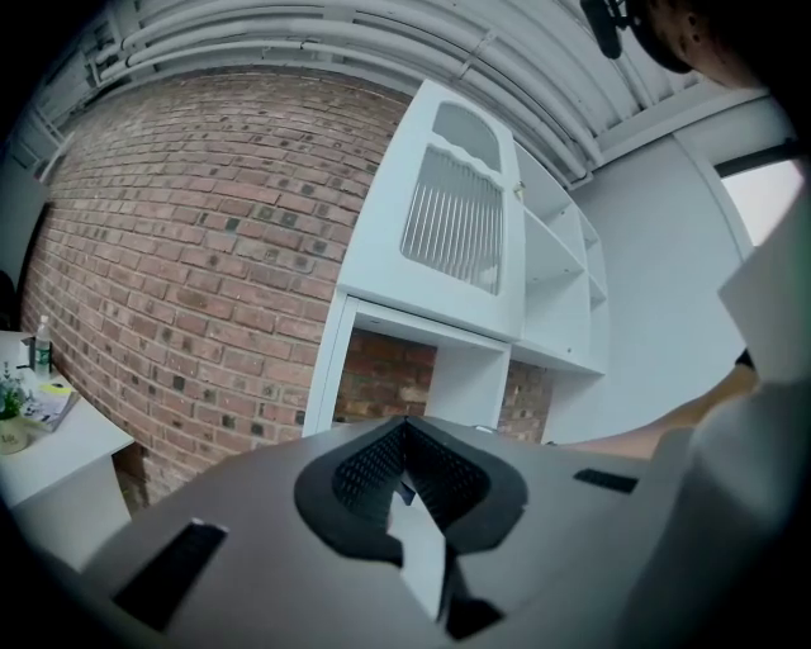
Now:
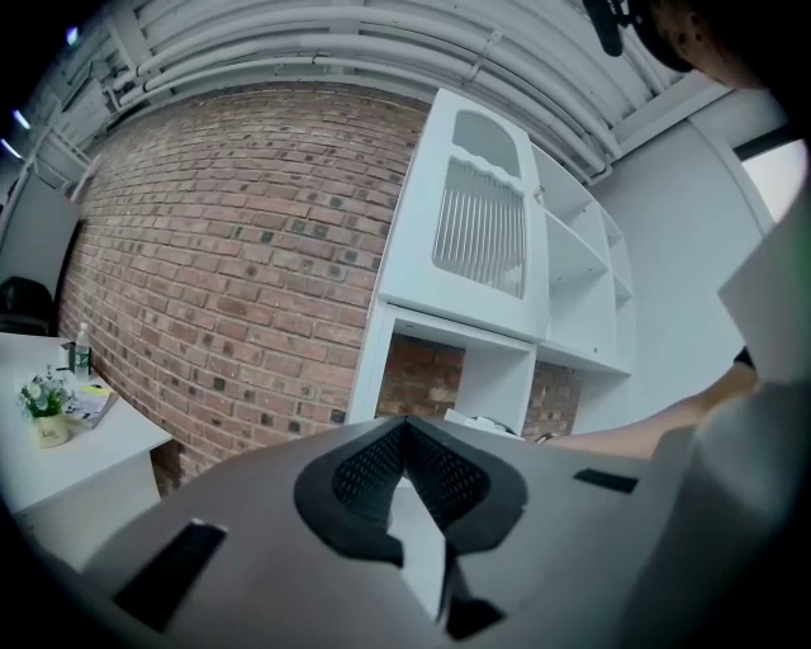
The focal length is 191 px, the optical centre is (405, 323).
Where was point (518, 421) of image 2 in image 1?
[492, 420]
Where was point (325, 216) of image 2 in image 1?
[294, 203]
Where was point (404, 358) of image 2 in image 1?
[374, 355]
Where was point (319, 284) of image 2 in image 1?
[284, 276]
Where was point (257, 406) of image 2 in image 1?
[218, 407]
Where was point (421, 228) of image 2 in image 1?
[389, 214]
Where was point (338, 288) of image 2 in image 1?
[305, 280]
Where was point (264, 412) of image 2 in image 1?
[225, 413]
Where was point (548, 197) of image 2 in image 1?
[527, 194]
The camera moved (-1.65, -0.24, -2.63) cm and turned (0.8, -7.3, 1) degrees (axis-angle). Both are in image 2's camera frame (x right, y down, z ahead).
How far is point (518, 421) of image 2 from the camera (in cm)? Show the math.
In image 1: (492, 420)
Lens distortion: too large to triangulate
Depth by eye ≈ 29.4 cm
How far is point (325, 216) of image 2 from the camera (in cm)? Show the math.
In image 1: (294, 203)
Lens distortion: too large to triangulate
Depth by eye ≈ 54.0 cm
